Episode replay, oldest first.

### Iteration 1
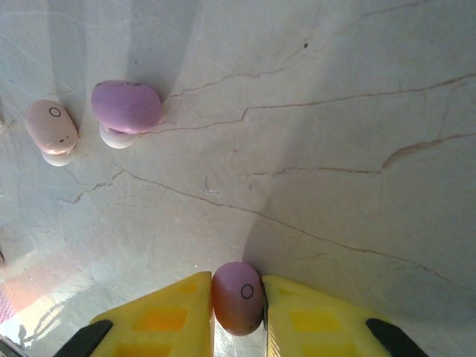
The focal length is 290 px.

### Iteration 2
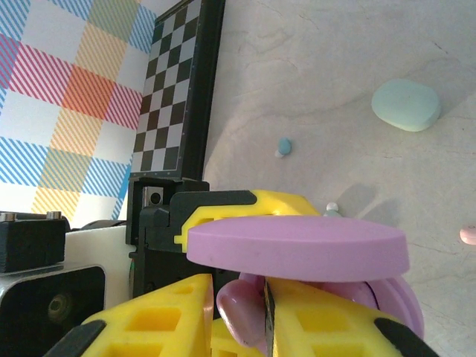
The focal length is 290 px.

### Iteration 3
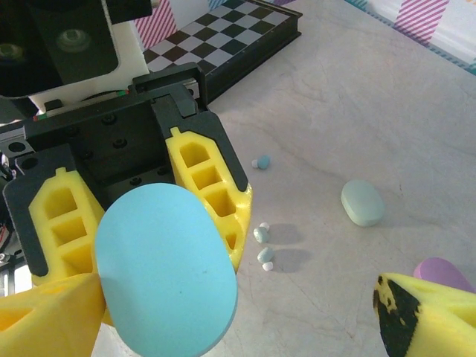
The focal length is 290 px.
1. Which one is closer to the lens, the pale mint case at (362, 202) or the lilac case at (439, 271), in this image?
the lilac case
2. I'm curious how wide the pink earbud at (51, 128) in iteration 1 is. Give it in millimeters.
about 16 mm
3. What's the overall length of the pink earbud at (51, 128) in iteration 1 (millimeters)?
about 25 mm
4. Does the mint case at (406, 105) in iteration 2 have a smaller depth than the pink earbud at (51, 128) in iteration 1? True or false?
false
